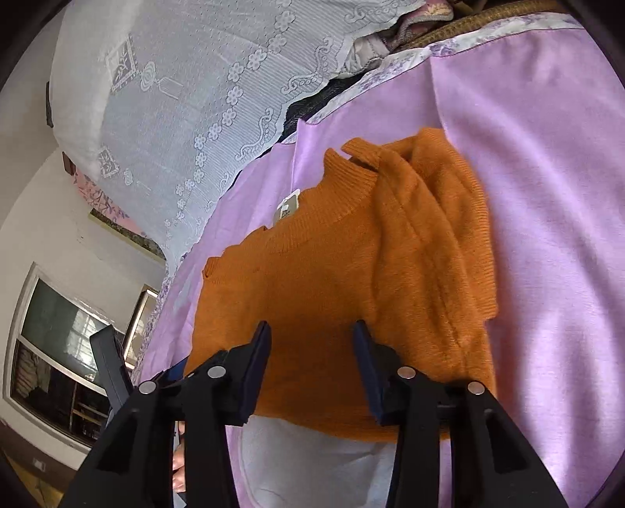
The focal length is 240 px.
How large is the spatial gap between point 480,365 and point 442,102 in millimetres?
193

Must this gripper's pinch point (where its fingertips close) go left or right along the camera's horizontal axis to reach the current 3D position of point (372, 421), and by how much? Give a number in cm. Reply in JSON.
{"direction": "right", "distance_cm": 2.5}

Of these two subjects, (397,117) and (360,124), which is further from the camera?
(360,124)

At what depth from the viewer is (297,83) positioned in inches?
15.77

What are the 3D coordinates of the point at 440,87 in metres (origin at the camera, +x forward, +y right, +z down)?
(0.147, 0.113, -0.159)

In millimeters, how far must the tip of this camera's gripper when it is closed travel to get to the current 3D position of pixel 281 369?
41

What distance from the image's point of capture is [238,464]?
0.457 ft

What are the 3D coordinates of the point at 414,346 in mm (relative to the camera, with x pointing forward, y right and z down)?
(91, 42, 34)

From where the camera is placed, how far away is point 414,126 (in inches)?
6.95

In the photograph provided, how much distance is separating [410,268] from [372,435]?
80mm

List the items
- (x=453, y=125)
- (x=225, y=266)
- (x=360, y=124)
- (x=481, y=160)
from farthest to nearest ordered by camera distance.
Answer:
1. (x=225, y=266)
2. (x=360, y=124)
3. (x=453, y=125)
4. (x=481, y=160)

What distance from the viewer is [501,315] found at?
2.95 inches

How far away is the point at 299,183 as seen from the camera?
307 millimetres

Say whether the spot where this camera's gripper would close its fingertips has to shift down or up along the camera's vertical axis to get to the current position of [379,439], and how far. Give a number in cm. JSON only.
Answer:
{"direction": "down", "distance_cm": 3.9}

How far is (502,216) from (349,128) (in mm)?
229

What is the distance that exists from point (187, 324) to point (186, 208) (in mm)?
576

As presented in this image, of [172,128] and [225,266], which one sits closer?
[225,266]

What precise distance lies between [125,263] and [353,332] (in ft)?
6.028

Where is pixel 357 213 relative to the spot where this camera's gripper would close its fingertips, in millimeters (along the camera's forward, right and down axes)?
(36, 30, -74)

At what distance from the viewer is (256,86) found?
0.412m

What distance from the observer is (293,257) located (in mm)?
193

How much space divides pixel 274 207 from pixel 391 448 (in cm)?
32.2

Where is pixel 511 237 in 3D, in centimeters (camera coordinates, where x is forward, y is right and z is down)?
(8.4, 9.3, -1.4)

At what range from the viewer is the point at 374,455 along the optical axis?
0.084 meters

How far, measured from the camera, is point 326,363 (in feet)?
0.409

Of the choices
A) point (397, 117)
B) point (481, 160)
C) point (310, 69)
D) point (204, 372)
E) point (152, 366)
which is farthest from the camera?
point (152, 366)
